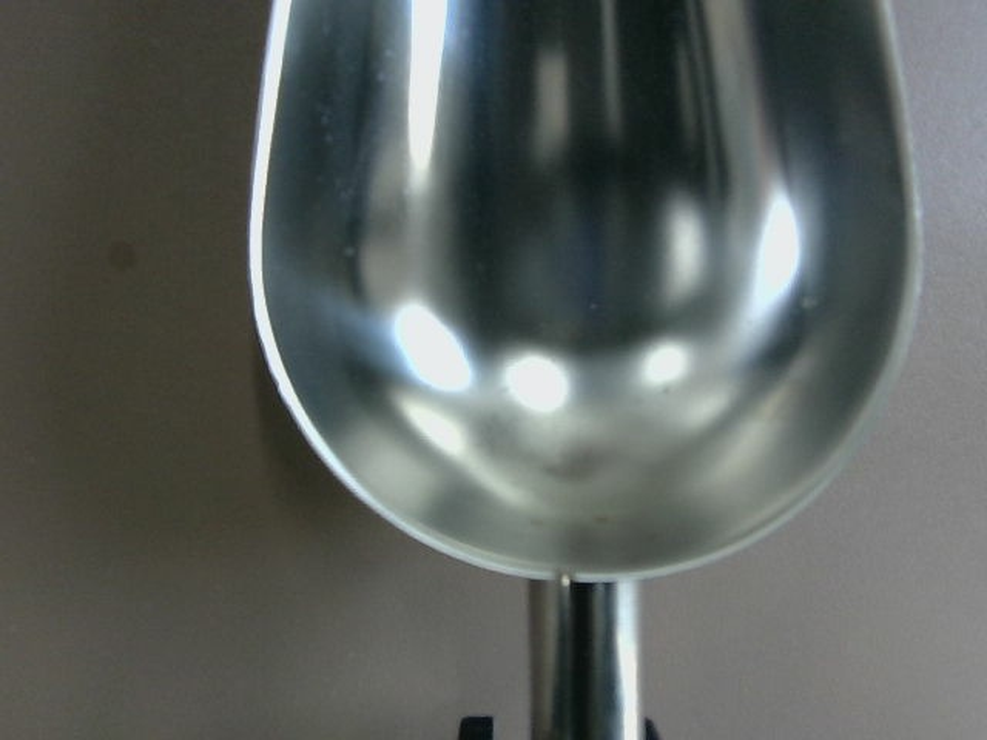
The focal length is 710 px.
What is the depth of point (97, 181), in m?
0.129
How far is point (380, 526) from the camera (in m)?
0.152
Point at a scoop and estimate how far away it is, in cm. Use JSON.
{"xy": [583, 253], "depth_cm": 12.9}
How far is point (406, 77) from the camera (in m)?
0.123
